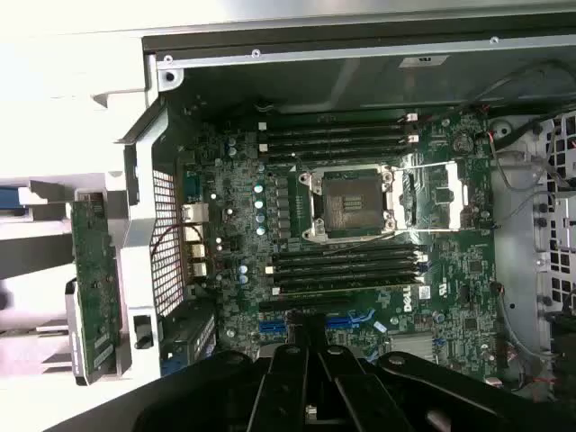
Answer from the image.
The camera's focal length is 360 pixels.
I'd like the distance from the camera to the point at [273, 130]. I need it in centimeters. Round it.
34 cm or so.
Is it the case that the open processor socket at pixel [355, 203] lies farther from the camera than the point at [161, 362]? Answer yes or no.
yes
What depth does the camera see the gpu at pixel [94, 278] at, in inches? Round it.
About 12 in.
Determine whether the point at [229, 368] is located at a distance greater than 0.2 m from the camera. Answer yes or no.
no
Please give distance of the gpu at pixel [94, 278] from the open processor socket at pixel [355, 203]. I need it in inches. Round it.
My estimate is 10 in.
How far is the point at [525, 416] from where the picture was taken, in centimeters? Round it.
The depth is 8 cm.
